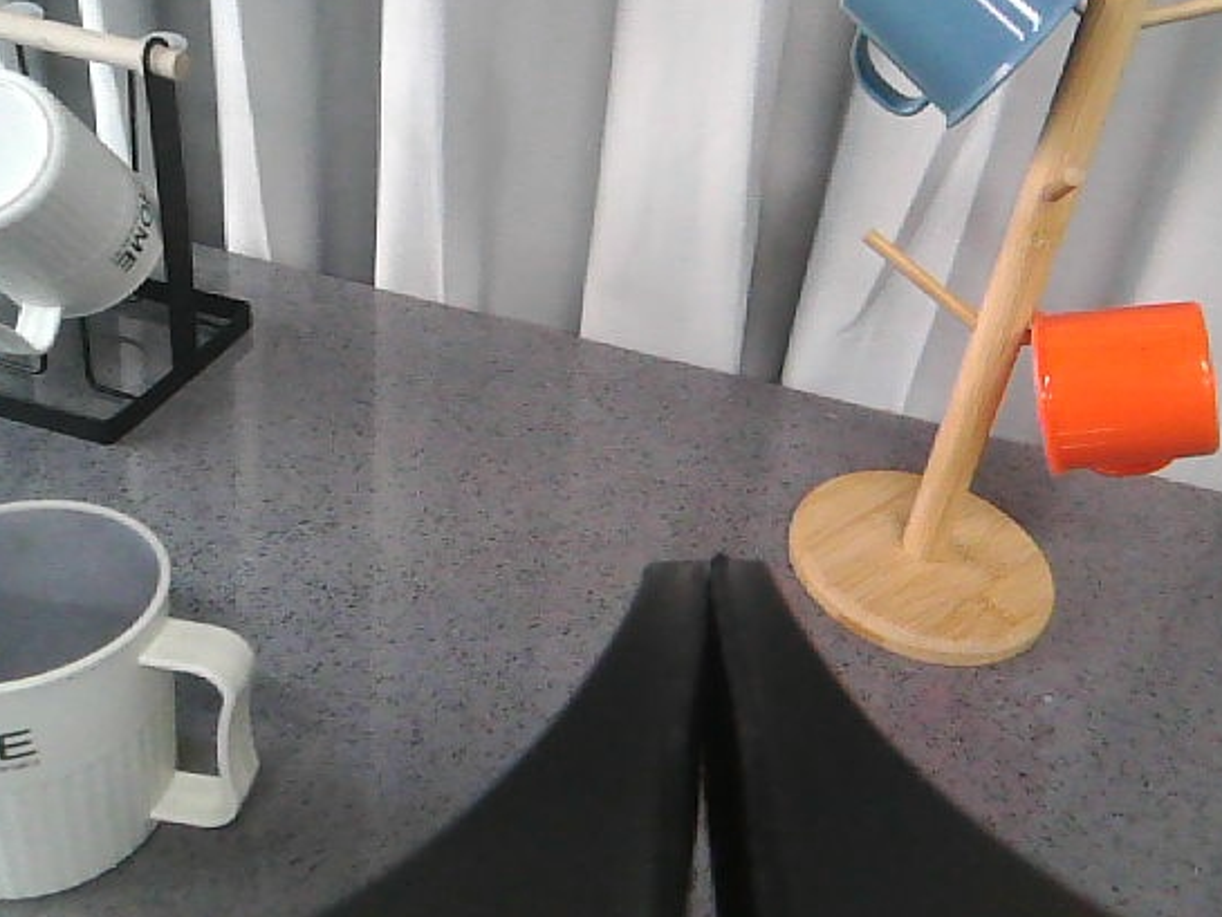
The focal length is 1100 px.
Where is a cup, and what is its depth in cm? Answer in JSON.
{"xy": [61, 810], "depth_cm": 32.9}
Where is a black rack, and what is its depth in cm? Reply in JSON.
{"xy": [176, 323], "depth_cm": 57.5}
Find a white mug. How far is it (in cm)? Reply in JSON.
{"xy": [75, 216], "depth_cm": 47.2}
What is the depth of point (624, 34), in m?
0.616
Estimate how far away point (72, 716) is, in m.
0.313
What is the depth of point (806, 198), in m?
0.663
